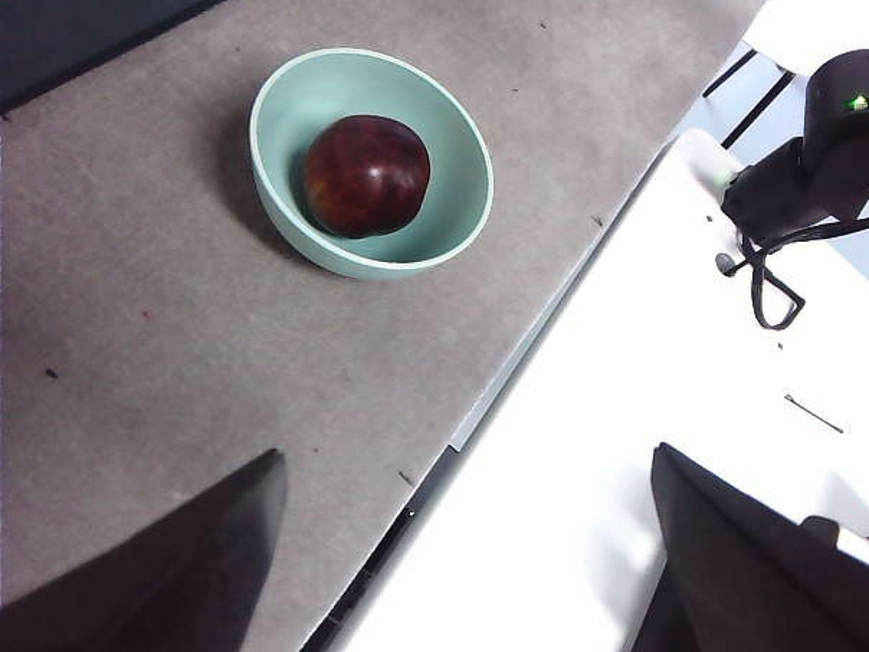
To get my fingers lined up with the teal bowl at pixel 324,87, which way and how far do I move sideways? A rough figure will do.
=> 8 centimetres left
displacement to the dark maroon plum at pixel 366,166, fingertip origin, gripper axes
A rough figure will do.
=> 5 centimetres left, then 3 centimetres up, then 21 centimetres forward
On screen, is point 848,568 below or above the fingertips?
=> below
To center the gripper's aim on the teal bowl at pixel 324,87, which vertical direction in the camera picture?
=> up
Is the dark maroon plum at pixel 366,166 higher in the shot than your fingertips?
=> yes
